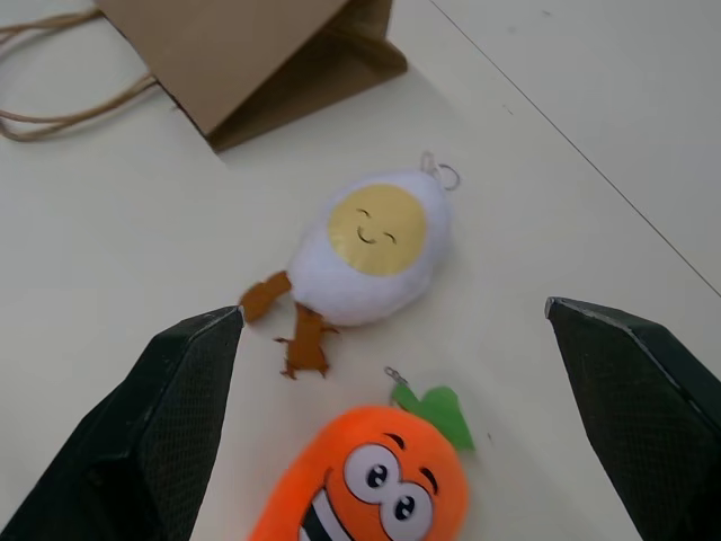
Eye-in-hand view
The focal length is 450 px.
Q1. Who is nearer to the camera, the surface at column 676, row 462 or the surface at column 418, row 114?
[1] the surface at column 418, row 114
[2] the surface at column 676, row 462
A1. [2] the surface at column 676, row 462

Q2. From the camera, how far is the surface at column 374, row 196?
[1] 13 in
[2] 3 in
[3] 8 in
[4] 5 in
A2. [3] 8 in

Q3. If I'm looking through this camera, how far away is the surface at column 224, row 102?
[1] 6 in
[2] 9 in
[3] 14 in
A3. [2] 9 in

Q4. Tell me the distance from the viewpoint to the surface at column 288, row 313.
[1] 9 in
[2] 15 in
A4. [1] 9 in

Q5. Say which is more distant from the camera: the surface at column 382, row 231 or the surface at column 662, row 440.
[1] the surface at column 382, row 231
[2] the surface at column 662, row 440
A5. [1] the surface at column 382, row 231

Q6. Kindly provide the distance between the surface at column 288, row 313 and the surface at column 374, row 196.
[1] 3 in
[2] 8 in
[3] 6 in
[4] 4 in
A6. [1] 3 in

